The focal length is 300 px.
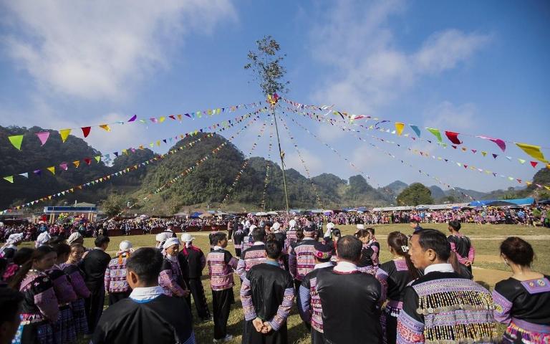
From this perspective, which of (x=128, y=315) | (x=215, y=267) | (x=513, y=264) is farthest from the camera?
(x=215, y=267)

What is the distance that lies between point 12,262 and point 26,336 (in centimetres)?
120

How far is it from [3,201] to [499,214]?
90394 millimetres

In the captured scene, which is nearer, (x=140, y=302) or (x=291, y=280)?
(x=140, y=302)

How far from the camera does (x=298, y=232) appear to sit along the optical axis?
10539 mm

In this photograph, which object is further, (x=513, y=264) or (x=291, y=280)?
(x=291, y=280)

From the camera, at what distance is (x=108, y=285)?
600cm

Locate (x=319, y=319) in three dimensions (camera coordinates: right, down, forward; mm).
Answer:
(574, 1889, 3842)

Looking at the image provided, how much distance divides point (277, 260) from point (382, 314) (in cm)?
167

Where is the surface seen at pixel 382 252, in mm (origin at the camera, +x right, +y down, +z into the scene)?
(6035, 4542, 16875)

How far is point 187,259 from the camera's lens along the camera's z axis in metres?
7.31

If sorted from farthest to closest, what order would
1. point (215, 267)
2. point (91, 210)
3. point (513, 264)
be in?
point (91, 210), point (215, 267), point (513, 264)

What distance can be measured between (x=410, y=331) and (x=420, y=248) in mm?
693

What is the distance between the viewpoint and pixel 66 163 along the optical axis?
42.6 ft

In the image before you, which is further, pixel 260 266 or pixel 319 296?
pixel 260 266

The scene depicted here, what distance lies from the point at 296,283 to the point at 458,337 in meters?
5.56

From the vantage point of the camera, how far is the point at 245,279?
434 centimetres

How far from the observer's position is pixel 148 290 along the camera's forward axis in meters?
2.43

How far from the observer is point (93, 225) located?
34.5m

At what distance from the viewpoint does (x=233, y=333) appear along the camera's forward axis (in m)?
6.52

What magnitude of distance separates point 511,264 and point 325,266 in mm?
2131

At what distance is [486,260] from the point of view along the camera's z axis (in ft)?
43.5

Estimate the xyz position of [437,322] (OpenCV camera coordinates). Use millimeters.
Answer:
(1272, 1182, 2348)
